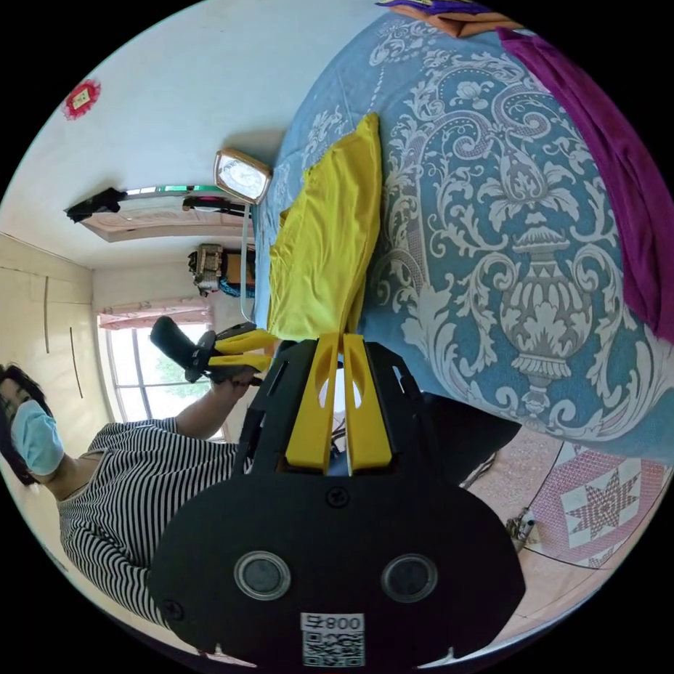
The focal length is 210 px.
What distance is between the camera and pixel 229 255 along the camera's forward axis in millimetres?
3465

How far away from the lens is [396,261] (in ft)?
1.146

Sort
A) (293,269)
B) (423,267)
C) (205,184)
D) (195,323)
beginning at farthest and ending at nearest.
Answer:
(195,323) → (205,184) → (293,269) → (423,267)

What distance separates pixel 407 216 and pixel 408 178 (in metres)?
0.080

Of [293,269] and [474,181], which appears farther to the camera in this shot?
[293,269]

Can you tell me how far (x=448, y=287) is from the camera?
258mm

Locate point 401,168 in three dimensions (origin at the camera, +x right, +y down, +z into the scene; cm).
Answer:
(12.4, -33.0, 31.0)

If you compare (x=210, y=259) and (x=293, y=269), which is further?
(x=210, y=259)

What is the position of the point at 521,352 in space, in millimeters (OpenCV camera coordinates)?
(202, 16, 170)

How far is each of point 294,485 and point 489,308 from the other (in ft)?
0.867

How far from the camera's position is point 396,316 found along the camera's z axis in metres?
0.352

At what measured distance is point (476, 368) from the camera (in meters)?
0.219

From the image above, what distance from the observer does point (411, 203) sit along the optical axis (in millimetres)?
305

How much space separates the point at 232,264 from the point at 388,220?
3.967 m

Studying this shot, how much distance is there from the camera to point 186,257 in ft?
11.597

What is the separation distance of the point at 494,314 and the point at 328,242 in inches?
18.31

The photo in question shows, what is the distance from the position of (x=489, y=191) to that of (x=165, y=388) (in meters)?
6.142

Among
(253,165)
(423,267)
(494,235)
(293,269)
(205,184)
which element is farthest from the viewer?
(205,184)

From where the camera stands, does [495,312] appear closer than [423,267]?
Yes

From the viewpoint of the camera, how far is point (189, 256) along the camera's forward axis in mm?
3153

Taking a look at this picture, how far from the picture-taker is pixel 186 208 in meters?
1.636

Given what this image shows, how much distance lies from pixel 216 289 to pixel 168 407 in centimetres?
339.0

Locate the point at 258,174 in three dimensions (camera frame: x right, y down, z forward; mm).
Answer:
(-644, -1322, 1299)
